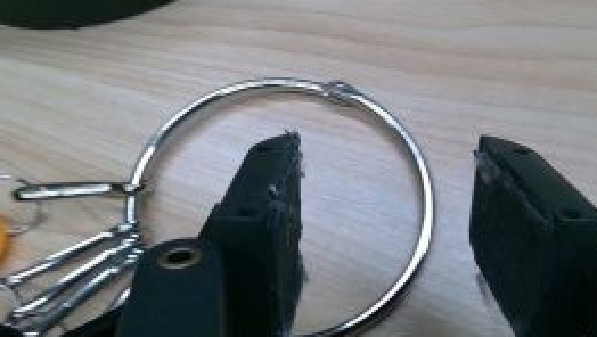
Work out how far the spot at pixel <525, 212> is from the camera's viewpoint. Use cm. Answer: Looks like 7.4 cm.
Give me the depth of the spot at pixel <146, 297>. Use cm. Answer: Depth: 6.5 cm.
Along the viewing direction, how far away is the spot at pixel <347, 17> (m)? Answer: It's about 0.185 m away.
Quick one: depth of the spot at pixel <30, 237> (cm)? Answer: Estimated at 15.4 cm.
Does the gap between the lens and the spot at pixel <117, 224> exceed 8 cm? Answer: Yes.
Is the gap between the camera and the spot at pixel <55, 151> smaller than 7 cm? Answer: No.
